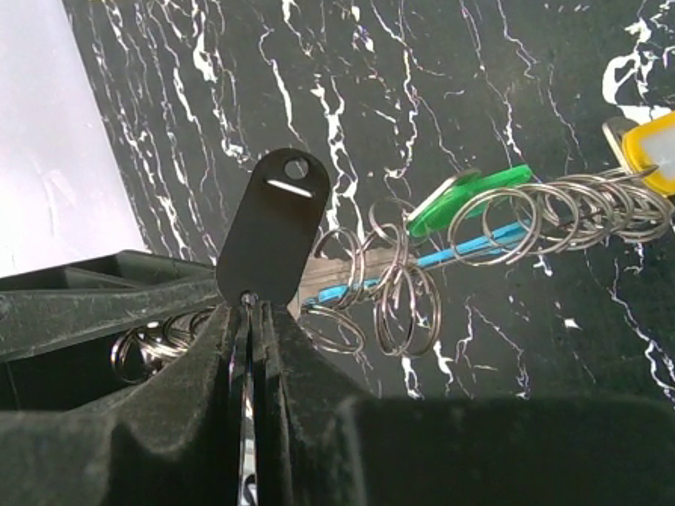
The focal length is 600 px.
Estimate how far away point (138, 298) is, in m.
0.162
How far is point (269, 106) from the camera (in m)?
0.459
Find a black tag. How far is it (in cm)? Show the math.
Pixel: (280, 215)
Endpoints: (251, 294), (302, 151)
Size in the image = sqrt((302 - 251)^2 + (294 - 151)^2) = 152 px
True size: about 4.1 cm
Distance from the camera = focal length * true size / size in the image = 600 * 4.1 / 152 = 16.2 cm
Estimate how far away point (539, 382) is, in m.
0.330
